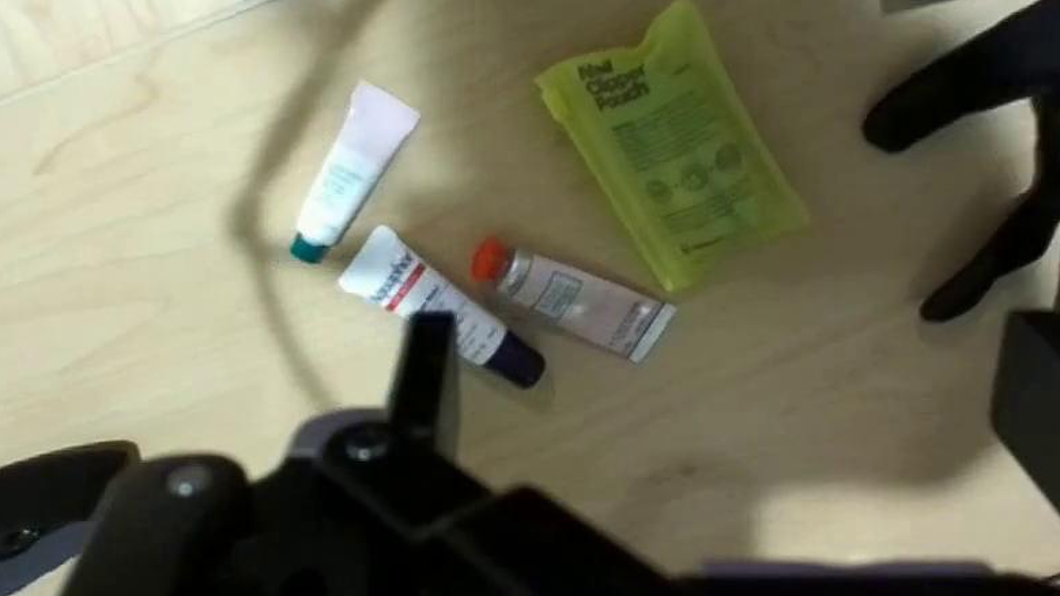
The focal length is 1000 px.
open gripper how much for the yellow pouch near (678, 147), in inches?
Around 2.3 inches, I'd say.
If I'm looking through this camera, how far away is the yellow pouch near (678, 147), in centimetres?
Maybe 35.8 centimetres.
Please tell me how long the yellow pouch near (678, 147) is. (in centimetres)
Somewhere around 9.2 centimetres.
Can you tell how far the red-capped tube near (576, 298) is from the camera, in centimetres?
About 37.7 centimetres.
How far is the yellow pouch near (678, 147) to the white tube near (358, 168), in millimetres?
115 millimetres
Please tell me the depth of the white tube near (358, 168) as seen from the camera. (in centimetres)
36.0 centimetres or so.
